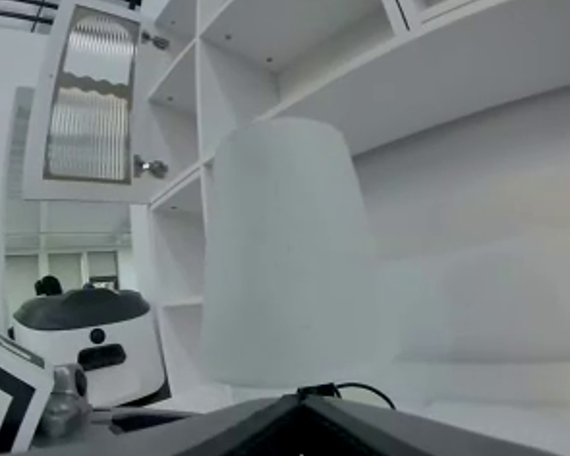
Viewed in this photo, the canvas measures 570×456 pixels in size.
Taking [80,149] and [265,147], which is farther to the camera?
[80,149]

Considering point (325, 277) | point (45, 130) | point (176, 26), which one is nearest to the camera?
point (325, 277)

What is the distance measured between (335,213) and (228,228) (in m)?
0.073

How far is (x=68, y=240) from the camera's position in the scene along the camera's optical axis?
16.088ft

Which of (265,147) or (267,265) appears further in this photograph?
(265,147)

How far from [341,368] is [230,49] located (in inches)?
29.62

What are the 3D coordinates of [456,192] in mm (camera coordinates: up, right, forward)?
(69, 302, 471)

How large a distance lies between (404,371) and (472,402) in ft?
0.470

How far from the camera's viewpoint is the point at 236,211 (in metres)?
0.199

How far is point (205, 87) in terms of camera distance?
1.969ft

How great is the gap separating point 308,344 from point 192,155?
0.841 meters

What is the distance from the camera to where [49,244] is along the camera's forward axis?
483.5 cm

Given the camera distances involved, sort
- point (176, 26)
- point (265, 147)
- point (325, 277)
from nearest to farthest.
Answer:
point (325, 277), point (265, 147), point (176, 26)

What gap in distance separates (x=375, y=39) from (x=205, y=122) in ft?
1.344

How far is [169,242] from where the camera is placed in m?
0.764

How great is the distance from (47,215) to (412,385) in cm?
550.5

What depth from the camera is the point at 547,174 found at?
36.3 centimetres

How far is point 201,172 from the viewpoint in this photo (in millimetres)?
561

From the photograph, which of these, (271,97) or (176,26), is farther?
(176,26)

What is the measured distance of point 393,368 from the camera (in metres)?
0.533

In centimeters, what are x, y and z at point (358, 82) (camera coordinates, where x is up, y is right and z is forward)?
(19.4, 9.4, 36.4)

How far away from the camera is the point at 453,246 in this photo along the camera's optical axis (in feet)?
1.549

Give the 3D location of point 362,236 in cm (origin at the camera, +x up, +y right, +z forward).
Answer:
(-0.6, 5.4, 19.9)
